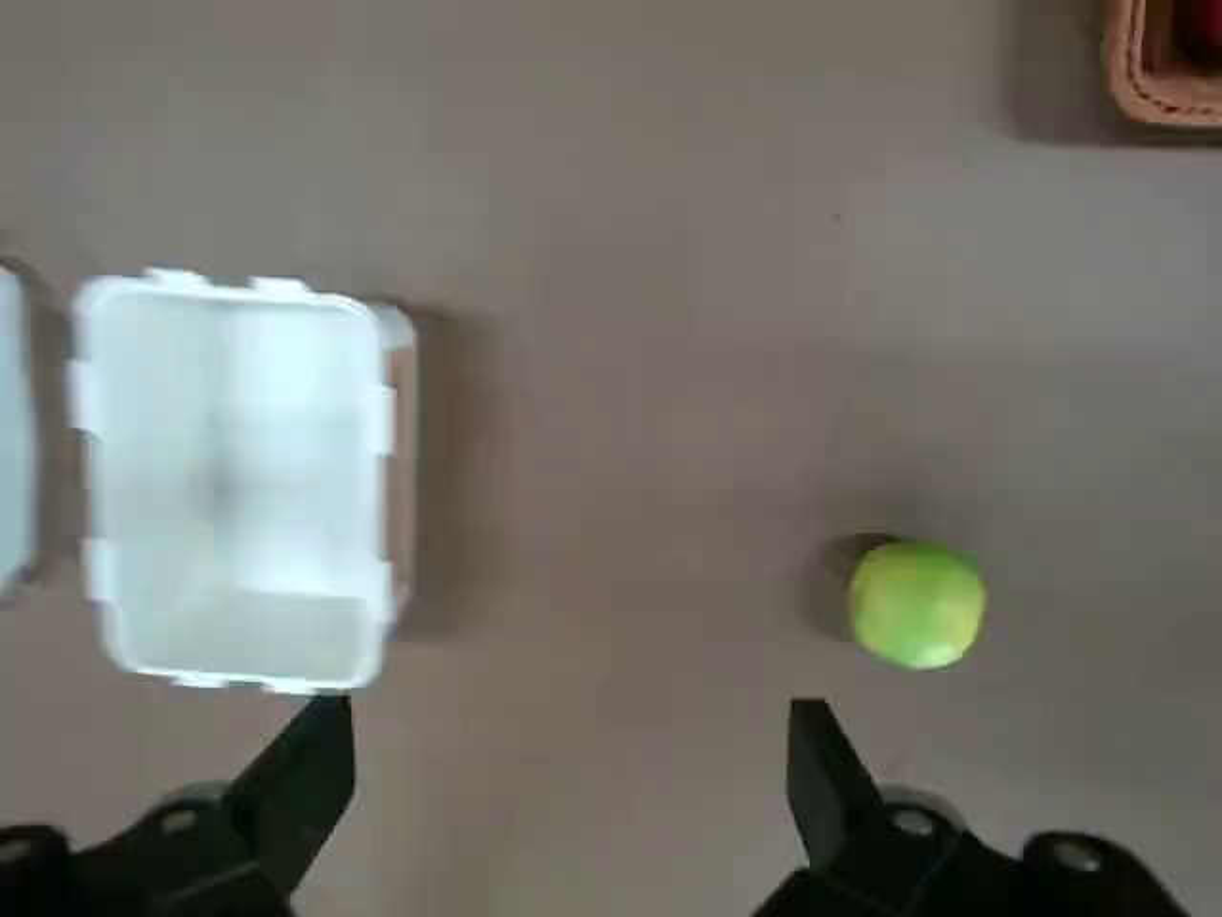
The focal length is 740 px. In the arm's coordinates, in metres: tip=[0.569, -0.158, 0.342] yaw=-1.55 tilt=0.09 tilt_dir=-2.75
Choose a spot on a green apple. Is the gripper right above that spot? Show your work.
Green apple: pixel (917, 604)
Where the gripper would land: (593, 435)
Gap right in the image ≈ 0.199 m
Gap up in the image ≈ -0.096 m
Image right, in the arm's axes = (cos(yaw), sin(yaw)) = (cos(-1.55), sin(-1.55)) = (0.021, -1.000)
Image up, in the arm's axes = (-sin(yaw), cos(yaw)) = (1.000, 0.021)
Move = gap right · image right + gap up · image up = 0.199 · (0.021, -1.000) + (-0.096) · (1.000, 0.021) = (-0.092, -0.201) m
Target = tip + move = (0.569, -0.158) + (-0.092, -0.201) = (0.477, -0.359) m
Distance to move = √((-0.092)² + (-0.201)²) = 0.221 m
Lined up (within 0.02 m)? 0.221 ≥ 0.02, so no
